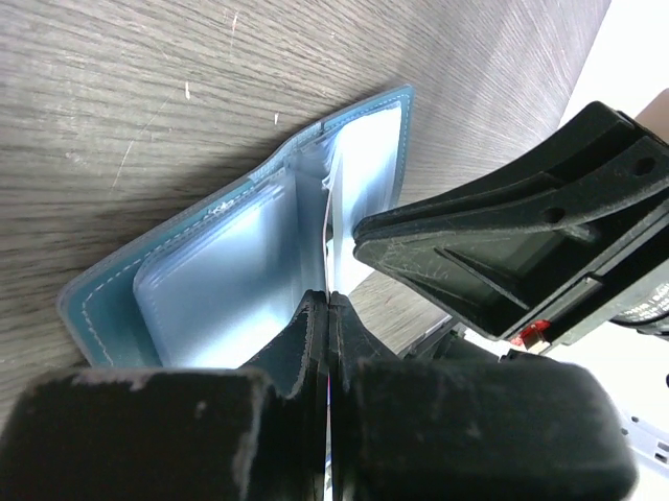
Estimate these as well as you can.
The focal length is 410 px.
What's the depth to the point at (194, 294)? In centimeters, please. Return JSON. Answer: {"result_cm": 12.0}
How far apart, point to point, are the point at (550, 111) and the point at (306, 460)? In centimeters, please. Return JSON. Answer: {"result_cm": 55.4}
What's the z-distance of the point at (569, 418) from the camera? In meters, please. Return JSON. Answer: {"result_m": 0.031}
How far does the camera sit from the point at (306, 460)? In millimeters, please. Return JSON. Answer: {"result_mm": 64}
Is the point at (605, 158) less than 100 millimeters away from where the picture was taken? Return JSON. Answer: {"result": false}
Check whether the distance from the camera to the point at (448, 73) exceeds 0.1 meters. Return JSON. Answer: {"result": true}
